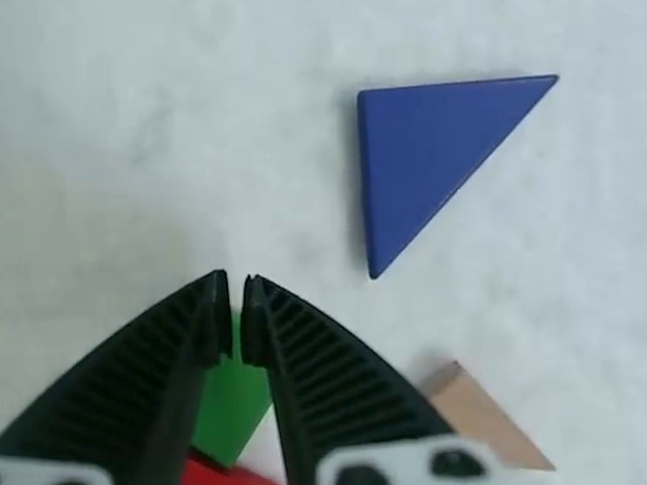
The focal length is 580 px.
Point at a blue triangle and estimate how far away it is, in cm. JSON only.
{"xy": [427, 136], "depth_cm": 14.3}
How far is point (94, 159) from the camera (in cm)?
15.3
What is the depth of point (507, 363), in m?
0.149
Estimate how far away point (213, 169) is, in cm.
15.1
